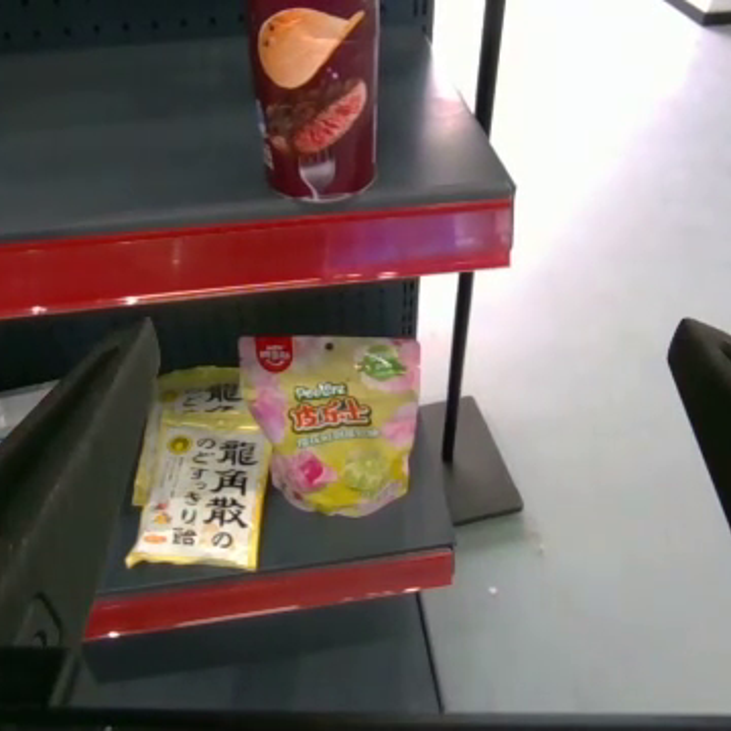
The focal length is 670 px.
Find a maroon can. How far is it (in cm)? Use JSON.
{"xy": [313, 37], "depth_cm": 32.1}
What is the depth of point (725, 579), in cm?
127.1
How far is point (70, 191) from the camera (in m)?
0.396
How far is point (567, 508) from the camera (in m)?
1.376
